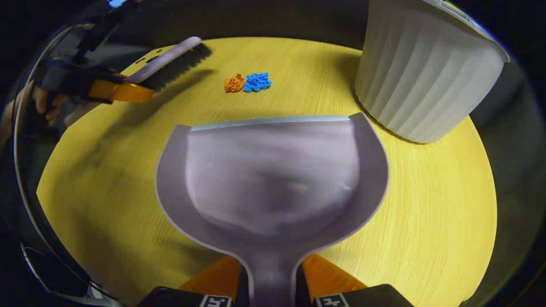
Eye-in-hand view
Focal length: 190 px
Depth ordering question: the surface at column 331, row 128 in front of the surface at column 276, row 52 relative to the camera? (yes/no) yes
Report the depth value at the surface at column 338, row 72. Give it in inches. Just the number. 12.8
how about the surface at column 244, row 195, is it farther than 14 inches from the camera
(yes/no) no
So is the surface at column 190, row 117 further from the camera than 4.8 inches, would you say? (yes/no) yes
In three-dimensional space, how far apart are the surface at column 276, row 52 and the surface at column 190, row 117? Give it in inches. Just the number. 10.6
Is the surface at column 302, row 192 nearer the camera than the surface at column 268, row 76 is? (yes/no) yes
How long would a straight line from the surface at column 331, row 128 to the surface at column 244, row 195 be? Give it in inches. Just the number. 4.6
